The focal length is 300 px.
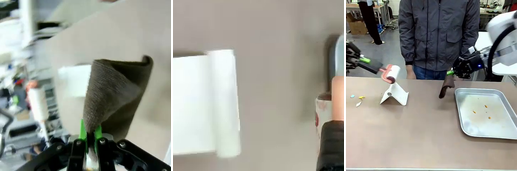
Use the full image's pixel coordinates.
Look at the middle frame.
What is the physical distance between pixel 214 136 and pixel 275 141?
8.37 inches

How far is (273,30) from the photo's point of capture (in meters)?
0.493

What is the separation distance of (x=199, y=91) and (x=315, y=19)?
363 millimetres

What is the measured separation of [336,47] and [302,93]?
0.449 feet

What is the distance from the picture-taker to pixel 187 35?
0.364 meters

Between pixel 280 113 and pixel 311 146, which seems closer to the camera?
pixel 280 113

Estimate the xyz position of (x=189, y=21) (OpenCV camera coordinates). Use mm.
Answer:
(-88, -81, 365)

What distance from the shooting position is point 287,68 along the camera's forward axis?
0.525m

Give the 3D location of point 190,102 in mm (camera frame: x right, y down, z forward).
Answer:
(-71, 16, 309)

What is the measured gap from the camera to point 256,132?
1.527 feet

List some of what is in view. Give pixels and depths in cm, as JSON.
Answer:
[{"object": "stand", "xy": [184, 104], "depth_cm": 30.9}, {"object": "roller handle", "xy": [338, 163], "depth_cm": 11.3}]

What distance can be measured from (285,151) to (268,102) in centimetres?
10.3

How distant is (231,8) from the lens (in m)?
0.418

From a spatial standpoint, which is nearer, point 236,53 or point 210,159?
point 210,159

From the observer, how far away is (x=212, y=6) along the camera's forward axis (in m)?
0.393

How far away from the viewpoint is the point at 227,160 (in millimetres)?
416

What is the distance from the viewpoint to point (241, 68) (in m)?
0.438
